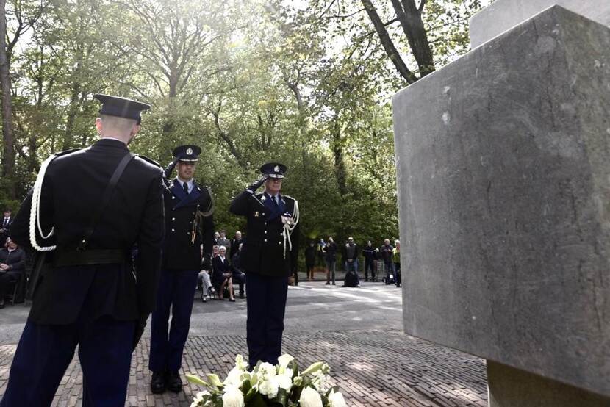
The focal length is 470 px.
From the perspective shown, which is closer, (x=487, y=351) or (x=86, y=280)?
(x=487, y=351)

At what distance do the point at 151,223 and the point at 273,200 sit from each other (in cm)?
258

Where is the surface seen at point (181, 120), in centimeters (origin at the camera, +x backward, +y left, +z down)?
(-2023, 525, -353)

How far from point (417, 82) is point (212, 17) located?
21.5 metres

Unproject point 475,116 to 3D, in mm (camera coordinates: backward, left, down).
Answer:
(-1806, -648, -332)

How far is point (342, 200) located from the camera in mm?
28484

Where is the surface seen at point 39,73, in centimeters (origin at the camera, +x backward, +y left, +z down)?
(-2452, 1373, -671)

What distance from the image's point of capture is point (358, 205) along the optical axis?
28516 millimetres

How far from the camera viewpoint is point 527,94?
160 centimetres

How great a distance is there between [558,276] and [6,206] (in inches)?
727

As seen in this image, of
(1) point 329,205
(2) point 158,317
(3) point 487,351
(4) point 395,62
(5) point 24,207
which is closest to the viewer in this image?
(3) point 487,351

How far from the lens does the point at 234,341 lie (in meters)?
6.42

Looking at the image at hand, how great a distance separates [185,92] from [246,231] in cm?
1839

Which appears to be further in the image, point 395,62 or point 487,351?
point 395,62

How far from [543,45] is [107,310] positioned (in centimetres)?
227

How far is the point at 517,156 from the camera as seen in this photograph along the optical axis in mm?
1632

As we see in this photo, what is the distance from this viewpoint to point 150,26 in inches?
818

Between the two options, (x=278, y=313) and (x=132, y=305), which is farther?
(x=278, y=313)

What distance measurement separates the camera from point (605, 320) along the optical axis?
139 centimetres

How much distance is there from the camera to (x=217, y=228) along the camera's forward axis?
2541 centimetres

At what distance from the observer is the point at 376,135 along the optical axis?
76.4 ft

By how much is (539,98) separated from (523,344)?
826 mm

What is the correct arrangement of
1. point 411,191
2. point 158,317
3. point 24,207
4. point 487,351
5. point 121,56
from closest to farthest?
point 487,351
point 411,191
point 24,207
point 158,317
point 121,56
